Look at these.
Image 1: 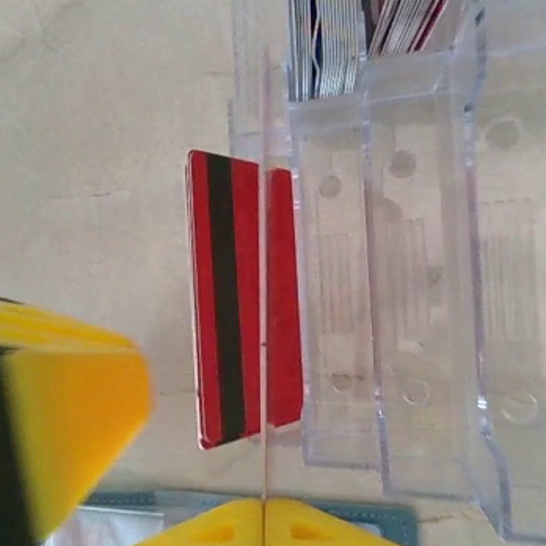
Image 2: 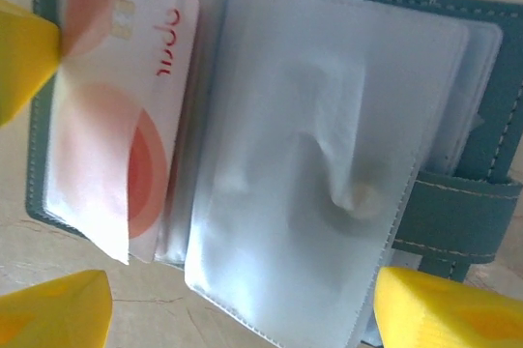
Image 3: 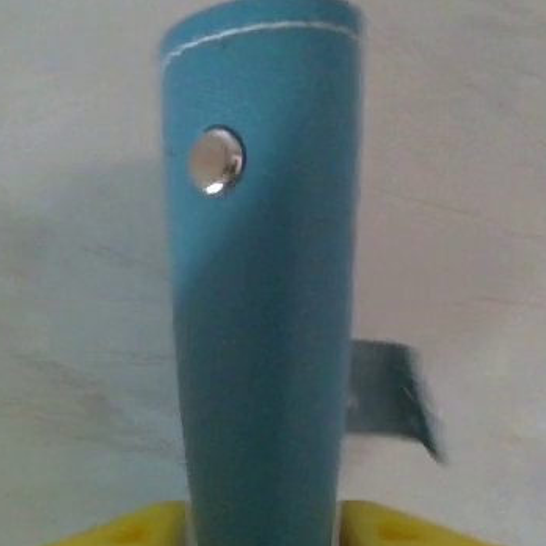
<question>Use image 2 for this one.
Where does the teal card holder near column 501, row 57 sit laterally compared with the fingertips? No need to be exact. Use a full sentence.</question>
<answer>I need to move sideways to line up with the teal card holder near column 501, row 57, and the move is 64 millimetres to the right.</answer>
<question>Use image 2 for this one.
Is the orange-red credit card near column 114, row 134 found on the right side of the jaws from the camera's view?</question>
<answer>No</answer>
